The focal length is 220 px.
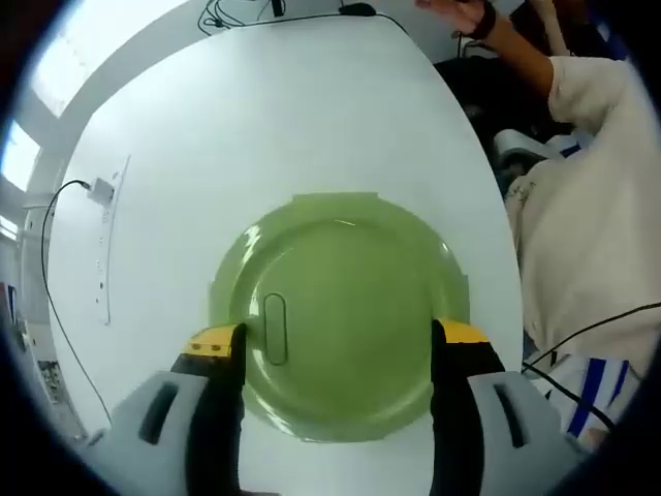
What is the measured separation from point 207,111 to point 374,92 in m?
0.251

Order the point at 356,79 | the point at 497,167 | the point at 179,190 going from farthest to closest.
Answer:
the point at 497,167, the point at 356,79, the point at 179,190

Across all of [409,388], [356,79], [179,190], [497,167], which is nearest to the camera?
[409,388]

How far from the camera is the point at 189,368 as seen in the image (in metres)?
0.064

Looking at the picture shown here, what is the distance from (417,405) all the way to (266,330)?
0.336 feet

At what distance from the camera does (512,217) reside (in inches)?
11.79

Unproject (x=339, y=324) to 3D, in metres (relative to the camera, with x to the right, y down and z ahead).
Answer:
(0.001, 0.049, 0.116)

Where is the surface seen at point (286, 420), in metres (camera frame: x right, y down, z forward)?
(-0.031, 0.111, 0.095)

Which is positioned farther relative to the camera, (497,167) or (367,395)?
(497,167)

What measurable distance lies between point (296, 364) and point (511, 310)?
0.770 feet

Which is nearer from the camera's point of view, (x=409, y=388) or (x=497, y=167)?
(x=409, y=388)

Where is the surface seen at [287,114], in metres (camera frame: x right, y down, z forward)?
(-0.063, -0.155, 0.240)

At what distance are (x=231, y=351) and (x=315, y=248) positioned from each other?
0.073 m

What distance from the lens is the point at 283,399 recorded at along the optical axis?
103mm

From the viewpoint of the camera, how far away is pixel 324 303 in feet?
0.391

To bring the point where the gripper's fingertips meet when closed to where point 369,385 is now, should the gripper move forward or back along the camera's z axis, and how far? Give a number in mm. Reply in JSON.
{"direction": "back", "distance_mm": 19}

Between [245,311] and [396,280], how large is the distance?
92mm

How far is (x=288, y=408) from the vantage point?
0.331 ft

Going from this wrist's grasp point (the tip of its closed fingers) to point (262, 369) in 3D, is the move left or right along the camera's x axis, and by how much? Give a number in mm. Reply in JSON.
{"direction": "left", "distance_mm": 43}

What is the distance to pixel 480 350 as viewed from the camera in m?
0.074

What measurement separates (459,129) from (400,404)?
308 millimetres

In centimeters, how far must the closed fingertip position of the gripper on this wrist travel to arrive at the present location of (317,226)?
5.7

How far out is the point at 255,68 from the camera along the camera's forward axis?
27.3 centimetres

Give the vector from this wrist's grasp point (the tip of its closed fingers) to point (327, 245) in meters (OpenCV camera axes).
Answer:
(-0.003, -0.046, 0.002)

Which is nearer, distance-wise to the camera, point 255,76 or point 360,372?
point 360,372

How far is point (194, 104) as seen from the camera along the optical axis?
25.7cm

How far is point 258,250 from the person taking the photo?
0.405 ft
